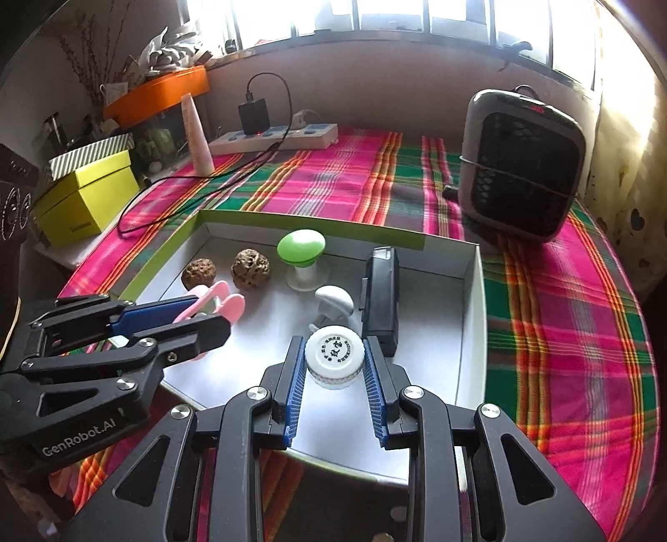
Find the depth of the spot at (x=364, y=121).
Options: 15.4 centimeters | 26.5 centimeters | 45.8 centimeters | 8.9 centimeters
45.8 centimeters

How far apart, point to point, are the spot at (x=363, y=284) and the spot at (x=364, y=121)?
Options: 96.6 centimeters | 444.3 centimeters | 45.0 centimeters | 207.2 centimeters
45.0 centimeters

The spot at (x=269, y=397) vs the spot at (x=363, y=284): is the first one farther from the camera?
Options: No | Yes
No

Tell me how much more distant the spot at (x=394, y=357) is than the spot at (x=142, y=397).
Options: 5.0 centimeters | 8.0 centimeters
8.0 centimeters

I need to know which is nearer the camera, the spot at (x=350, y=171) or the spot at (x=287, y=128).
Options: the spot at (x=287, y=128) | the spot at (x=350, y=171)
the spot at (x=350, y=171)

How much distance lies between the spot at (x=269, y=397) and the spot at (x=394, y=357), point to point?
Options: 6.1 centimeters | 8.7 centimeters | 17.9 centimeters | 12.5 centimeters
8.7 centimeters

